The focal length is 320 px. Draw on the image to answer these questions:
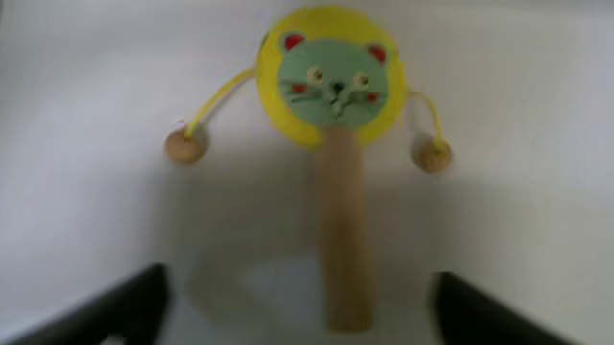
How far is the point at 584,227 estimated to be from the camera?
0.115 meters

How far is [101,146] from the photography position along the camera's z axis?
0.370 ft

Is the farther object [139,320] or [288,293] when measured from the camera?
[288,293]

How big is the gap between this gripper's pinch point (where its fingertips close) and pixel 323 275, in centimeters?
1.0

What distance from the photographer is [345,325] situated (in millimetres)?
101

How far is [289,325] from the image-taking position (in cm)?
10.7

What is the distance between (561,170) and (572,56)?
0.153 ft

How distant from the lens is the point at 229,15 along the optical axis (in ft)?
0.396

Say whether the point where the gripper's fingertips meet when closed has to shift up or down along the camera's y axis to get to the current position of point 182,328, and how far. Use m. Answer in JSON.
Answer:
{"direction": "down", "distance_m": 0.021}

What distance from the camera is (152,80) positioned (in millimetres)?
116

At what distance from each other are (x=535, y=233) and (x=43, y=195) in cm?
17.7

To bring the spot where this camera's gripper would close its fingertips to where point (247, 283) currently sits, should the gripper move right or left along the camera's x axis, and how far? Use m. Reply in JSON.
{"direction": "left", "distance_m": 0.020}

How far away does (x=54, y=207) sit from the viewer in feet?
0.359

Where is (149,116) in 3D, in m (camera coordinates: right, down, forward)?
(-0.057, -0.022, 0.115)

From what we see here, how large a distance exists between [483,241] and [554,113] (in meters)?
0.058

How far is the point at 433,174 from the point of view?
0.116m

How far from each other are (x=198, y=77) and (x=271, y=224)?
6.2cm

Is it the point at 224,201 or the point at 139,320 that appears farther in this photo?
the point at 224,201

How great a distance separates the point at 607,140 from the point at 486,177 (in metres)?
0.051

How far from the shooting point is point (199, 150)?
0.369 feet

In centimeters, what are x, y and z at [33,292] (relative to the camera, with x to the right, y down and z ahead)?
(-9.2, 4.0, 10.6)

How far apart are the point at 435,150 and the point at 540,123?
1.72 inches

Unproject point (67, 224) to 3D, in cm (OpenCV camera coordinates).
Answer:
(-8.3, 1.7, 10.9)

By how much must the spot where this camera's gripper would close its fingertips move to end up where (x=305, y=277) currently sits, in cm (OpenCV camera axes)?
(0.0, 0.5, 1.0)
